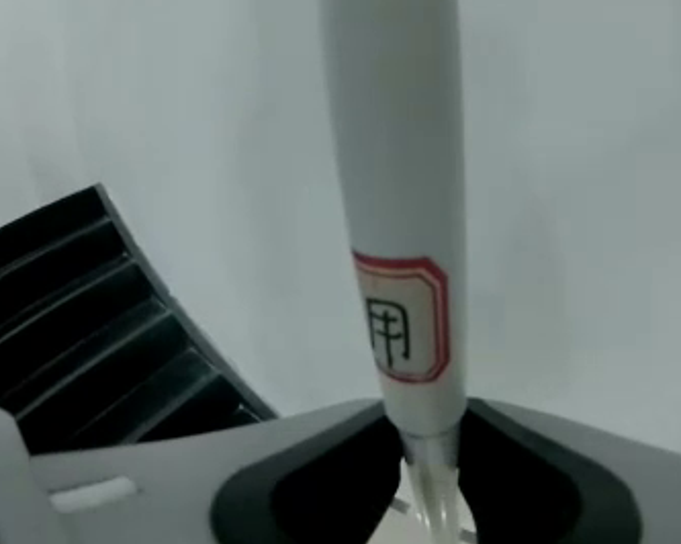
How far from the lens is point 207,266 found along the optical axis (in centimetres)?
67.7

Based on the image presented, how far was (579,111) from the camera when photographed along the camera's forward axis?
141 mm

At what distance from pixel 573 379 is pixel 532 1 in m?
0.323

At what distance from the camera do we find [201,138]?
0.479 meters

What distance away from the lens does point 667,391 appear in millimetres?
168

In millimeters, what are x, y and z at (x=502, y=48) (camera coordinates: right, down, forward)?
(99, -153, 156)

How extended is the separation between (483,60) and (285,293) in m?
0.411

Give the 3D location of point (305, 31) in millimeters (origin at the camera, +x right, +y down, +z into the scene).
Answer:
(-47, -227, 258)

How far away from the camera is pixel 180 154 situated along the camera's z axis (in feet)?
1.831

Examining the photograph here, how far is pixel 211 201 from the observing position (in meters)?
0.542

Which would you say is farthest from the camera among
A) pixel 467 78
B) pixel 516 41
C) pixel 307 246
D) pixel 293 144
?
pixel 307 246

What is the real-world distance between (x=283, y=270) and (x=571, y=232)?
38.2 centimetres

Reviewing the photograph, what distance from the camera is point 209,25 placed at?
0.353 meters

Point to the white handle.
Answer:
(389, 136)

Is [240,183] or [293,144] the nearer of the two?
[293,144]

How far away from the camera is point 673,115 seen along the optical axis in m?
0.099

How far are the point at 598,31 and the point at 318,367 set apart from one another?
0.572 m

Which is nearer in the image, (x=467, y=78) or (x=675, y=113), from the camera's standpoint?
(x=675, y=113)
